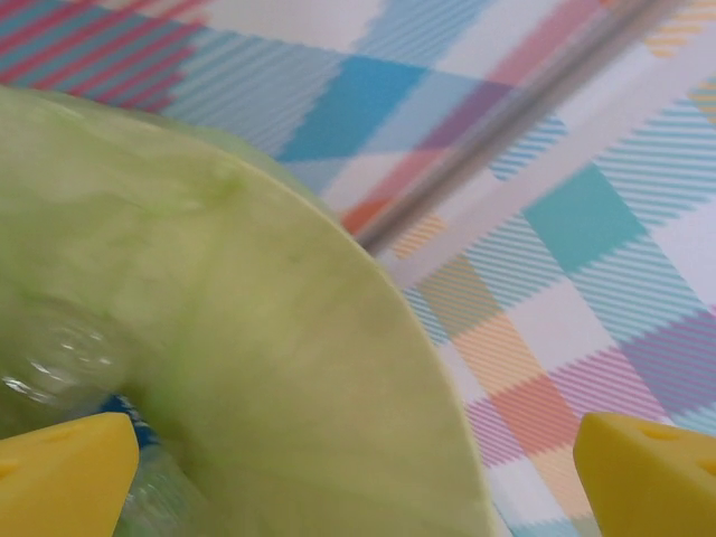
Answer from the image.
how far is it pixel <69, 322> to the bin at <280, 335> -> 0.115 m.
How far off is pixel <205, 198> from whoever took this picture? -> 0.188 m.
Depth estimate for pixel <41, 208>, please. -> 0.154 m.
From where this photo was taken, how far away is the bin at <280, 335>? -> 0.247 m.
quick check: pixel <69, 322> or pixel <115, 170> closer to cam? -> Pixel <115, 170>.
